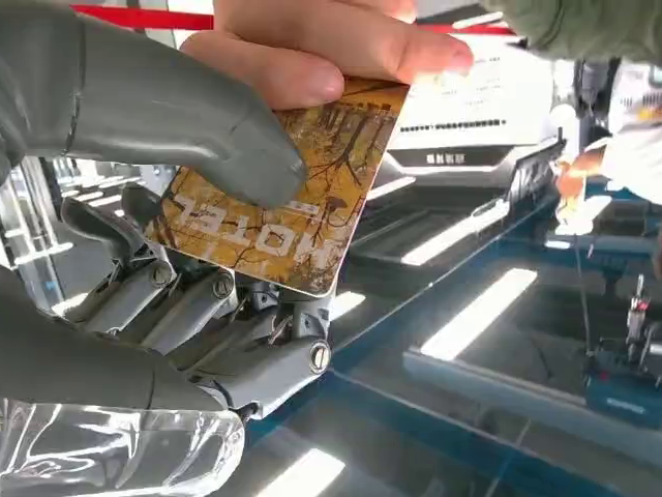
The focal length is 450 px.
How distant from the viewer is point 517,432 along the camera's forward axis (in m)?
2.30

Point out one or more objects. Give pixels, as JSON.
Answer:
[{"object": "card", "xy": [289, 207]}]

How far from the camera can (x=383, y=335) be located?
2915 mm

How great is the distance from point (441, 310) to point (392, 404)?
1365mm

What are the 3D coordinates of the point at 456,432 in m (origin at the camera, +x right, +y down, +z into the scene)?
(0.556, 0.821, 2.037)

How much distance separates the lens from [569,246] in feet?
13.49

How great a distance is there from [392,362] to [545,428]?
2.931 feet

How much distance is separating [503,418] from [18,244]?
3136 millimetres

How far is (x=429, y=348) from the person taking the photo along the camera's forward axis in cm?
271.8

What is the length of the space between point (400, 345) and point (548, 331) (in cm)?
105.8

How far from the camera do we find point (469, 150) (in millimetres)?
6442

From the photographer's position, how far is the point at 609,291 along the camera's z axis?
11.554ft

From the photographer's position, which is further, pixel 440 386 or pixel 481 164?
pixel 481 164

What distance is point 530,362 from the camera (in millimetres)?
2932

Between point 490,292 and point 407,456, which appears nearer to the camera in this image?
point 407,456

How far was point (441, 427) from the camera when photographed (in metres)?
2.08

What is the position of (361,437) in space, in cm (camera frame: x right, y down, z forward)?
(15.4, 98.1, 233.1)

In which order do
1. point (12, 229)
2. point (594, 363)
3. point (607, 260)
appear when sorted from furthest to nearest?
point (607, 260) → point (12, 229) → point (594, 363)
